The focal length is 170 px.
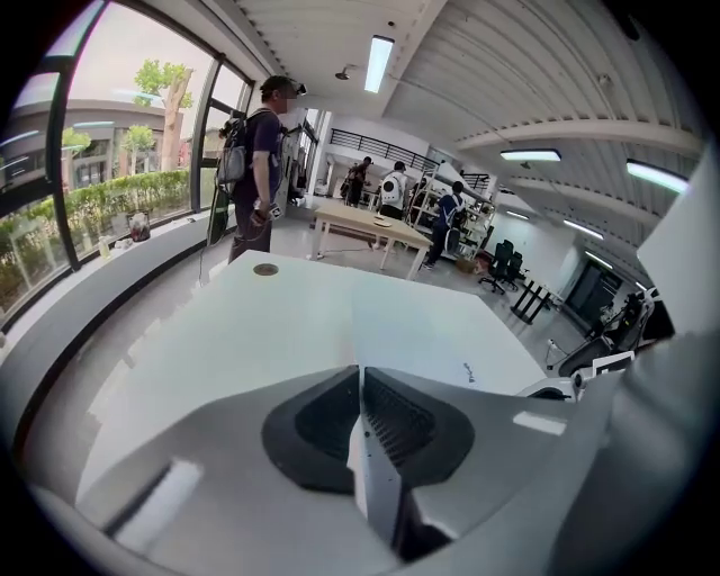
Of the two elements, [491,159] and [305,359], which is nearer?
[305,359]

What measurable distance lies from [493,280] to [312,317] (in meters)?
4.494

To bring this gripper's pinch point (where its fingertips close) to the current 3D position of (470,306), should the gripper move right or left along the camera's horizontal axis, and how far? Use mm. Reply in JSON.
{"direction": "right", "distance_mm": 355}

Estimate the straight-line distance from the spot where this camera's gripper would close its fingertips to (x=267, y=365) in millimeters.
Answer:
160

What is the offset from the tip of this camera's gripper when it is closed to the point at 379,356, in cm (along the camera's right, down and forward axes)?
(2.4, 5.5, 14.2)

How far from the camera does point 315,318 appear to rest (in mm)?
289

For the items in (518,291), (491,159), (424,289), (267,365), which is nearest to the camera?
(267,365)

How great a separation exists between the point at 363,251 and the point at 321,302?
2.920 m

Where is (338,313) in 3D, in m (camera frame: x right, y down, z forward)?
(-0.040, 0.050, 0.315)

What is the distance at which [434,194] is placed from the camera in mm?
3294

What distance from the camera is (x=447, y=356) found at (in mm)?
283

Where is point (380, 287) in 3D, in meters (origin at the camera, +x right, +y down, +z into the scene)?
(0.057, 0.002, 0.441)

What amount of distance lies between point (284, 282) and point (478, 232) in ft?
16.551

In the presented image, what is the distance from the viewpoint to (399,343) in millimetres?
283

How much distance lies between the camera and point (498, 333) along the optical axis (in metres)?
0.397

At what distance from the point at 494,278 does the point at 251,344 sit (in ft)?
14.640

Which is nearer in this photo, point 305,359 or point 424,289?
point 305,359

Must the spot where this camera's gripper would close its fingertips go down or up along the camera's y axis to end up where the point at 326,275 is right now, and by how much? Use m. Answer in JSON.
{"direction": "up", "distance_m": 0.083}

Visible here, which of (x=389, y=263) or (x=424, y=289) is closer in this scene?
(x=424, y=289)

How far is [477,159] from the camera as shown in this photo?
3.095m

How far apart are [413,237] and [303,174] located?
4.113m

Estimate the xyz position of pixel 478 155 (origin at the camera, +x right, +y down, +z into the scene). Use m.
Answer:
(2.869, -3.152, 2.968)

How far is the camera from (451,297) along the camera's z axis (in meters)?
0.508

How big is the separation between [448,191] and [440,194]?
0.353 metres

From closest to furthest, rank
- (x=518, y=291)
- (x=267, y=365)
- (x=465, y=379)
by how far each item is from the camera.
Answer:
(x=267, y=365) → (x=465, y=379) → (x=518, y=291)

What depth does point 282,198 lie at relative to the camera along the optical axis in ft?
10.392

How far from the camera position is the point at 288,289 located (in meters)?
0.335
